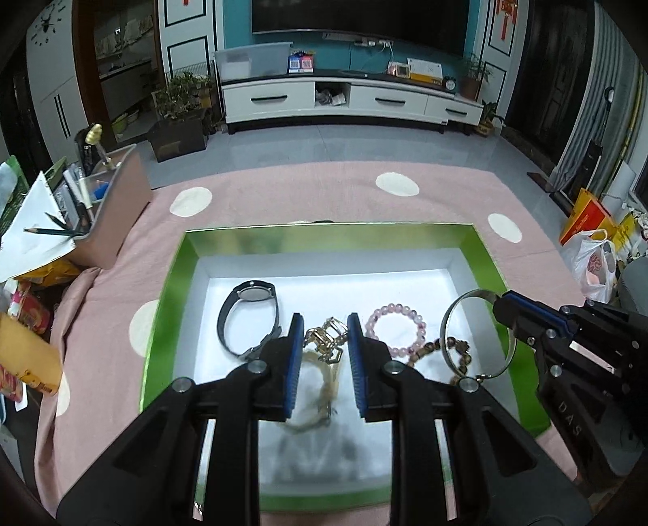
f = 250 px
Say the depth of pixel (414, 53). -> The z-distance from the camera to pixel (414, 53) is 139 centimetres.
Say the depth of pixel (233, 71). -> The z-distance from the camera to pixel (233, 71) is 117 centimetres.
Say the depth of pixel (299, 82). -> The z-distance from the camera to pixel (299, 82) is 130 centimetres.
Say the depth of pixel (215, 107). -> The z-distance from the camera to pixel (215, 107) is 143 centimetres.
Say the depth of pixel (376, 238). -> The z-distance from the camera to pixel (376, 238) is 22 centimetres.
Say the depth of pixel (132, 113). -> The z-distance from the camera to pixel (132, 113) is 204 centimetres.
